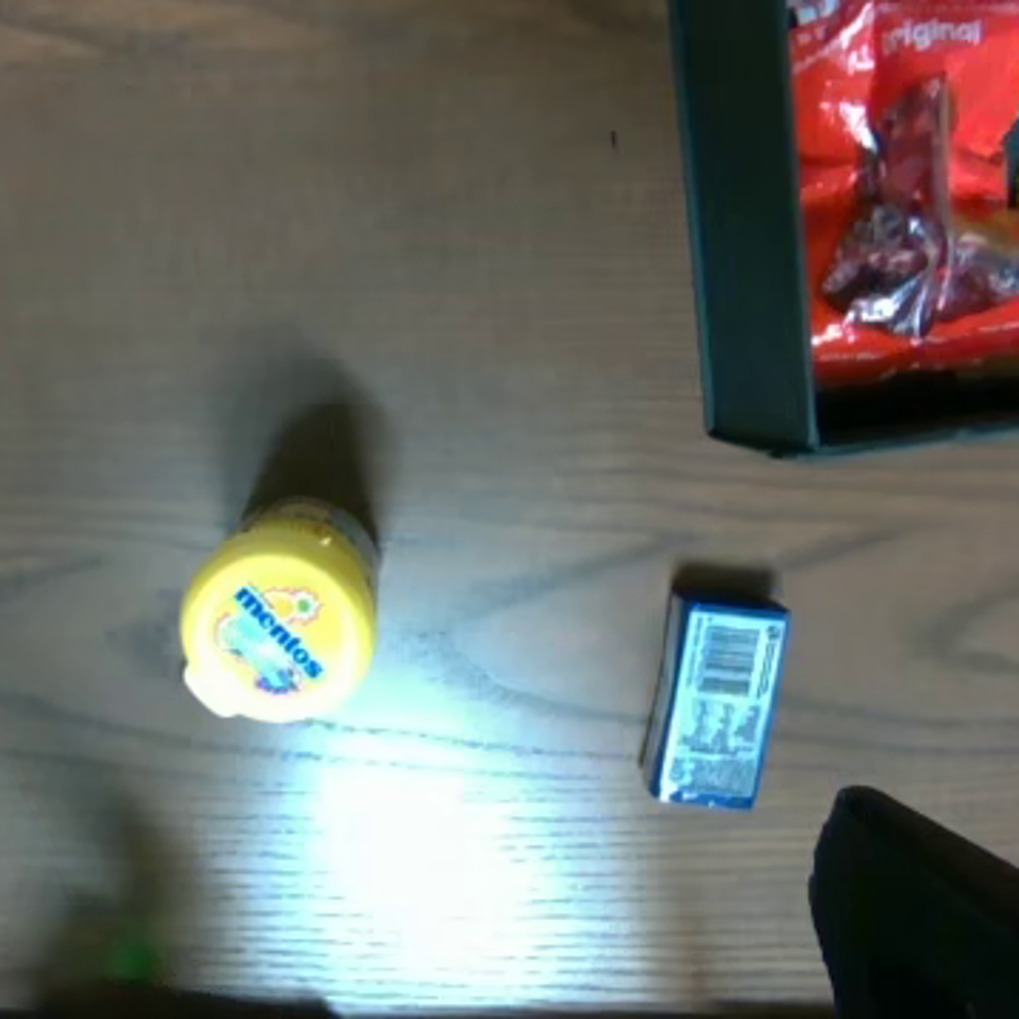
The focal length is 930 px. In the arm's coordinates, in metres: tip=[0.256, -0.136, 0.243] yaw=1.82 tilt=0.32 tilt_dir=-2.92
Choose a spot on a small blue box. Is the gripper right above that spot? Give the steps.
Small blue box: at (724, 636)
Going straight down, the gripper lands at: (371, 505)
Error right in the picture ≈ 0.126 m
Error up in the picture ≈ -0.042 m
Picture right, in the arm's axes = (cos(yaw), sin(yaw)) = (cos(1.82), sin(1.82)) = (-0.247, 0.969)
Picture up, in the arm's axes = (-sin(yaw), cos(yaw)) = (-0.969, -0.247)
Move = error right × picture right + error up × picture up = 0.126 × (-0.247, 0.969) + (-0.042) × (-0.969, -0.247) = (0.010, 0.132) m
New position = tip + move = (0.256, -0.136) + (0.010, 0.132) = (0.266, -0.004) m
Distance to move = √(0.010² + 0.132²) = 0.132 m
Lined up (within 0.02 m)? 0.132 ≥ 0.02, so no
